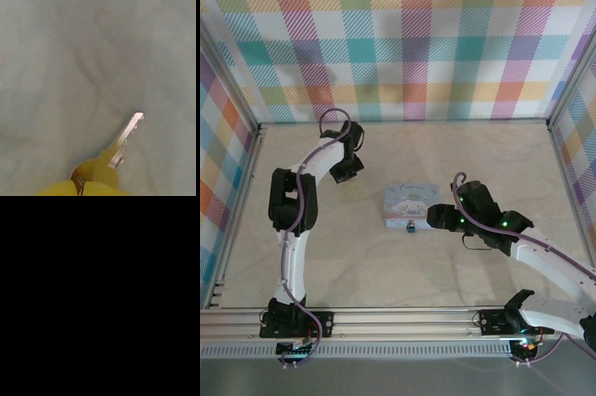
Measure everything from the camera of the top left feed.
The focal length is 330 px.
the surface at [31, 13] depth value - 3.4 inches
the surface at [61, 56]–the small thin silver-grey metal key at [125, 134] distance - 1.1 inches
the small thin silver-grey metal key at [125, 134] depth value - 3.7 inches
real distance the surface at [25, 104] to the surface at [21, 61] - 0.5 inches
viewer distance to the surface at [177, 139] - 3.8 inches
